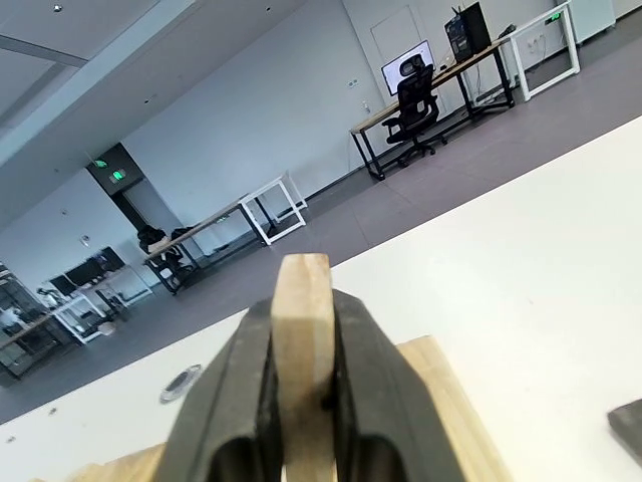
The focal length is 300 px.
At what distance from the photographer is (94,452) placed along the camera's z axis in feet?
1.125

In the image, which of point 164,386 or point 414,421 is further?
point 164,386

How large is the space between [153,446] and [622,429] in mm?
339

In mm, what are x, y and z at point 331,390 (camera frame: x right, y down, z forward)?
(3, 27, 67)

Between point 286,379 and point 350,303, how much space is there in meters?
0.025

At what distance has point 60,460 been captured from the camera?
1.215 feet

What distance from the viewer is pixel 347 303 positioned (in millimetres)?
78

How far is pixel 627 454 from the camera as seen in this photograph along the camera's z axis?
0.122 meters

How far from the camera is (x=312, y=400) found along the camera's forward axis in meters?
0.067

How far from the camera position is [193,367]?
0.393 metres

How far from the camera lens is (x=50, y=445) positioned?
42.1 centimetres

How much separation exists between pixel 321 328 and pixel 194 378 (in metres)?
0.359

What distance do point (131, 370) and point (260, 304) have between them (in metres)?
0.524

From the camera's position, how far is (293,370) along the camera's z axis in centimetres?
6.5

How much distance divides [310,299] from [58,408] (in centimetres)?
68.8

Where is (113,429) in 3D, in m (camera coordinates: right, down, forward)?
(-0.246, 0.199, 0.366)

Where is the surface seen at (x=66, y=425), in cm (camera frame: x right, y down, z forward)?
(-37.5, 24.0, 45.0)

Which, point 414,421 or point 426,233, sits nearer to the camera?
point 414,421

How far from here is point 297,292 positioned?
0.231ft

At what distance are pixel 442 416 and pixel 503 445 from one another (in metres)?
0.029
